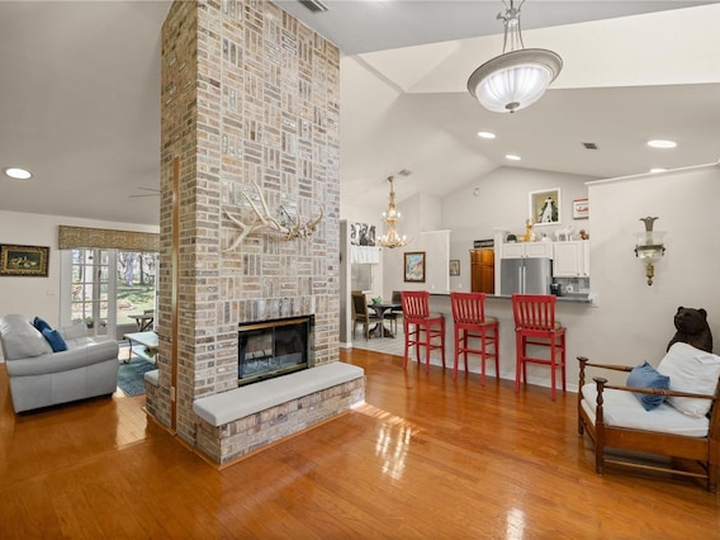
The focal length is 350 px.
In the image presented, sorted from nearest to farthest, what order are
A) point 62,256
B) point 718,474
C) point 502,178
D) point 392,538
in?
point 392,538 → point 718,474 → point 62,256 → point 502,178

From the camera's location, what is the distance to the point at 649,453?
2397 mm

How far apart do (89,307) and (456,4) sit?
7.05 meters

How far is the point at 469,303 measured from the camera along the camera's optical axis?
424 centimetres

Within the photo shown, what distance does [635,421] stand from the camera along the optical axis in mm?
2289

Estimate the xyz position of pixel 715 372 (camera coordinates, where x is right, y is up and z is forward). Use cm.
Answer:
(218, -63, 216)

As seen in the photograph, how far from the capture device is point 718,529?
72.7 inches

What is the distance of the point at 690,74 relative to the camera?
3011mm

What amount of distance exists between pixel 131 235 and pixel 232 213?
477cm

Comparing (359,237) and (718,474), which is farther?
(359,237)

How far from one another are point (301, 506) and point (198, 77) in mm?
2950

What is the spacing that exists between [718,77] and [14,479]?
235 inches

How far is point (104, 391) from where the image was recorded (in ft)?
12.3

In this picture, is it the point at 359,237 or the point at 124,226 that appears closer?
the point at 124,226

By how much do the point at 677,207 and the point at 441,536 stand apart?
365cm

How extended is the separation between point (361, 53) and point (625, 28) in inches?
97.6

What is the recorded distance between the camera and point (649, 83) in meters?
3.18

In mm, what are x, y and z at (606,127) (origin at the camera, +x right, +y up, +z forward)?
(3068, 1773, 4391)

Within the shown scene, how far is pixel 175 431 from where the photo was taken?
2.83 meters

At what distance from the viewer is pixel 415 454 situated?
2583 millimetres

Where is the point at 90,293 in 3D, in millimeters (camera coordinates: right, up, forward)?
(-4758, -417, 6197)

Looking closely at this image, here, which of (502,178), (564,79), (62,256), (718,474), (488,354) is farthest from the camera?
(502,178)

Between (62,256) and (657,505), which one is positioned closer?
(657,505)
